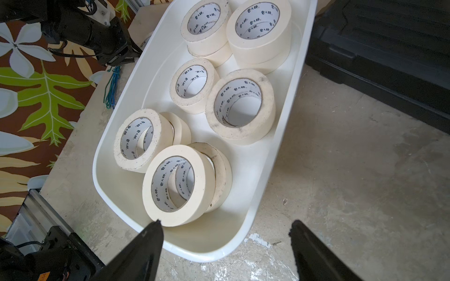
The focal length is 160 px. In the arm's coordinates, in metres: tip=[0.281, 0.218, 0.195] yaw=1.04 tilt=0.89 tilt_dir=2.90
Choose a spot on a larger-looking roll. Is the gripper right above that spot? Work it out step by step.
Larger-looking roll: at (178, 156)
Where the gripper would land: (252, 219)
Error right in the image ≈ -0.119 m
Error up in the image ≈ 0.083 m
Image right, in the arm's axes = (cos(yaw), sin(yaw)) = (cos(1.04), sin(1.04)) = (0.506, 0.862)
Image up, in the arm's axes = (-sin(yaw), cos(yaw)) = (-0.862, 0.506)
Move = error right · image right + error up · image up = -0.119 · (0.506, 0.862) + 0.083 · (-0.862, 0.506) = (-0.132, -0.061) m
Target = tip + move = (0.281, 0.218) + (-0.132, -0.061) = (0.149, 0.157) m
Distance to move = √((-0.132)² + (-0.061)²) = 0.145 m
Lined up (within 0.02 m)? 0.145 ≥ 0.02, so no
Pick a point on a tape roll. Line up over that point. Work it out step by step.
Tape roll: at (241, 128)
Where the gripper would land: (252, 219)
Error right in the image ≈ -0.012 m
Error up in the image ≈ 0.113 m
Image right, in the arm's axes = (cos(yaw), sin(yaw)) = (cos(1.04), sin(1.04)) = (0.506, 0.862)
Image up, in the arm's axes = (-sin(yaw), cos(yaw)) = (-0.862, 0.506)
Move = error right · image right + error up · image up = -0.012 · (0.506, 0.862) + 0.113 · (-0.862, 0.506) = (-0.103, 0.047) m
Target = tip + move = (0.281, 0.218) + (-0.103, 0.047) = (0.178, 0.265) m
Distance to move = √((-0.103)² + 0.047²) = 0.113 m
Lined up to begin with (within 0.02 m)? 0.113 ≥ 0.02, so no
